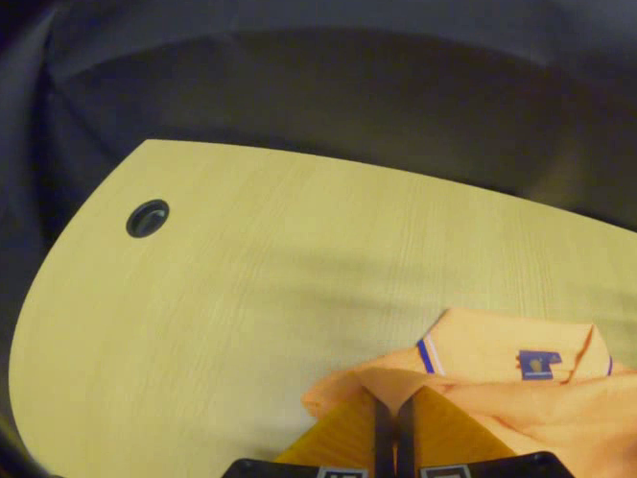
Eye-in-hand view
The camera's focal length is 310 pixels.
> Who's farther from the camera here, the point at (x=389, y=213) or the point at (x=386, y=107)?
point at (x=389, y=213)
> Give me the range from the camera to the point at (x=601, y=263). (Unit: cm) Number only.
27.6
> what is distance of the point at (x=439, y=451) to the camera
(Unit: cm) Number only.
6.8
